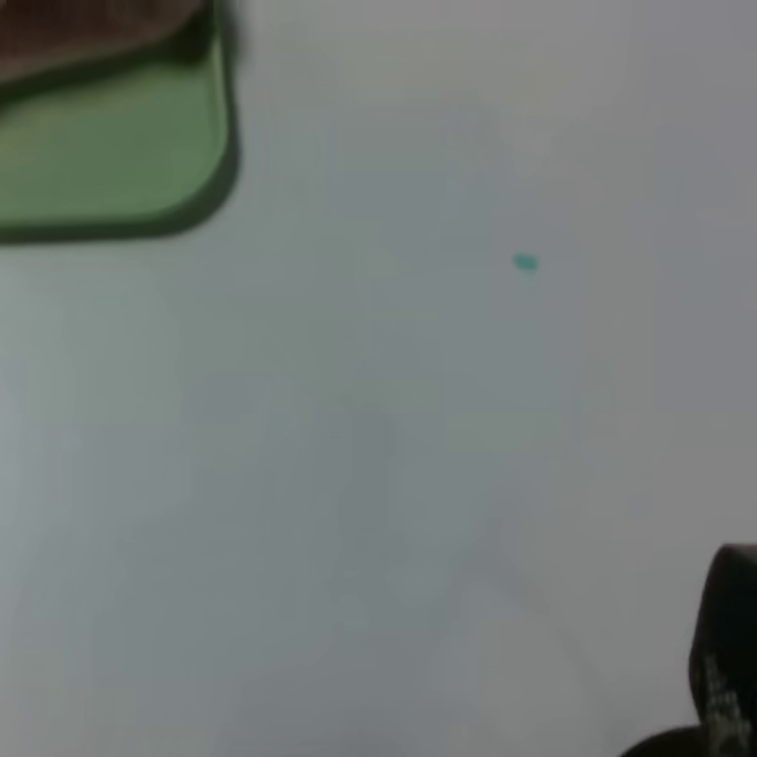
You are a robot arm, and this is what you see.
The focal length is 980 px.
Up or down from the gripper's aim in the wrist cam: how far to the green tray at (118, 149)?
0.9in up.
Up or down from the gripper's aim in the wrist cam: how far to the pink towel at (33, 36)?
2.3in up.
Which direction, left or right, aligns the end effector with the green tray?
Left.
